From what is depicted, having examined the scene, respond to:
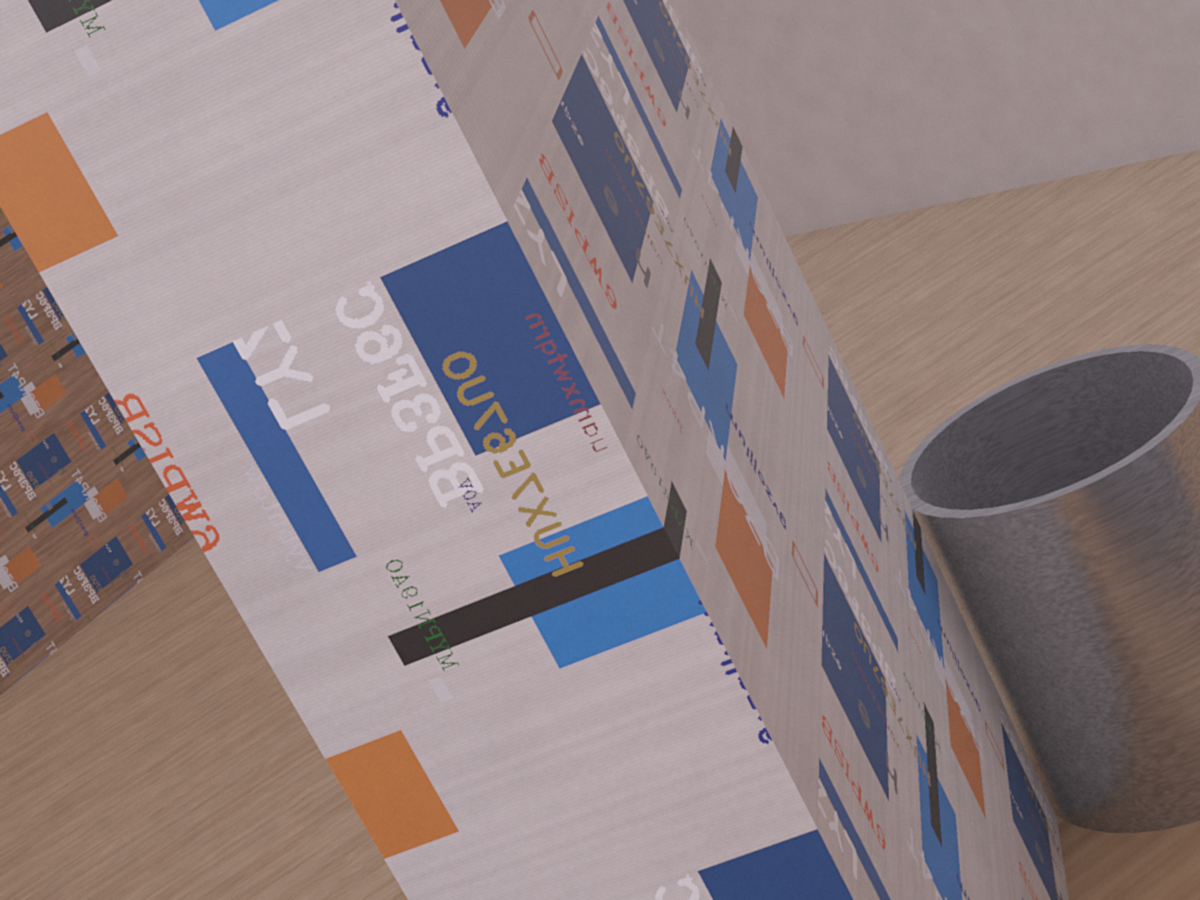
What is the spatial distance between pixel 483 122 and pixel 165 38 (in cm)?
3.9

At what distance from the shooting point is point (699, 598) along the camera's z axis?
29.3 centimetres

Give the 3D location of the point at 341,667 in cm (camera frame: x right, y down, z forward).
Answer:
(-3.4, 2.8, 30.2)

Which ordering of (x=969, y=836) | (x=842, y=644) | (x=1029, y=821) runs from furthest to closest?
1. (x=1029, y=821)
2. (x=969, y=836)
3. (x=842, y=644)

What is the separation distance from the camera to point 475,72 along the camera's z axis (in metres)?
0.288

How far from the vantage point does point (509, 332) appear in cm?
28.1

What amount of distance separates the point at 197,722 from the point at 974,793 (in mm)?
2918

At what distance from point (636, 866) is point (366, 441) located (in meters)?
0.069

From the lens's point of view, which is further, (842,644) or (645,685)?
(842,644)

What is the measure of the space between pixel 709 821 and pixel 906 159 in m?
3.571

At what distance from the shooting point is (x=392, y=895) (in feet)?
8.280

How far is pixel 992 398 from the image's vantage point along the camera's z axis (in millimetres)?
529

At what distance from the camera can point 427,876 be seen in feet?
1.029

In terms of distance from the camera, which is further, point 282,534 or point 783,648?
point 783,648

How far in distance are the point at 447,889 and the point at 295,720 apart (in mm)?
2827

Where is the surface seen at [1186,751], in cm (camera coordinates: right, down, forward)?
(12.3, 6.3, 48.7)

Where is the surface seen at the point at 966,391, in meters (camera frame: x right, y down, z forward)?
(0.482, -0.077, 3.049)

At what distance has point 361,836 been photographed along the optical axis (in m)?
2.690

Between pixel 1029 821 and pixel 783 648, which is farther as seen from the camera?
pixel 1029 821

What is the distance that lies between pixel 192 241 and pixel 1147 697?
27.1cm

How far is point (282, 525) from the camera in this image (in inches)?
11.61

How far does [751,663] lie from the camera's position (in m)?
0.305

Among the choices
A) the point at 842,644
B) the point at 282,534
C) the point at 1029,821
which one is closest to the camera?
the point at 282,534
